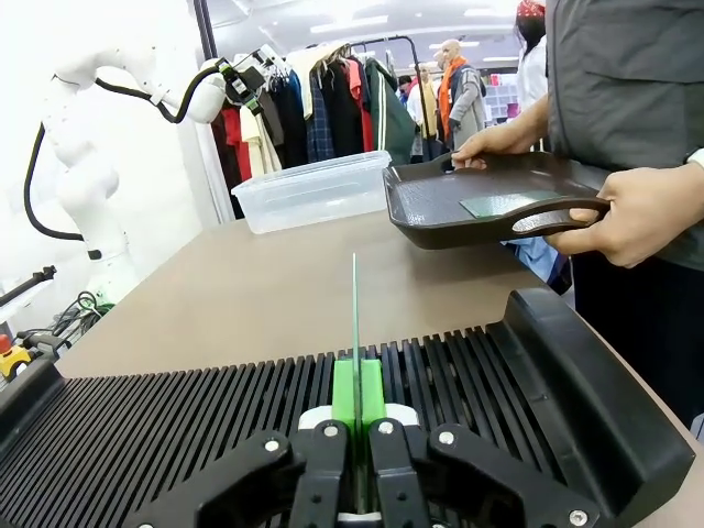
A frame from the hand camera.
(1) Kindly provide the distance between the spot at (135, 144) and the spot at (129, 139). I need it in cm. Number only.
Solution: 5
(2) depth of the spot at (328, 109)
I need it in cm. Number only.
Solution: 188
(3) How far away does the spot at (218, 402) sit from the point where this was shot (cm)? Number only.
Solution: 26
(4) How far does the spot at (135, 144) lie from the point of view of this shot (cm)? Number only.
Solution: 177
(5) Depth reading at the spot at (129, 139) (cm)? Number only.
Solution: 177
(6) What's the distance to the spot at (564, 430) from the camera position (cm)? Number only.
Solution: 17
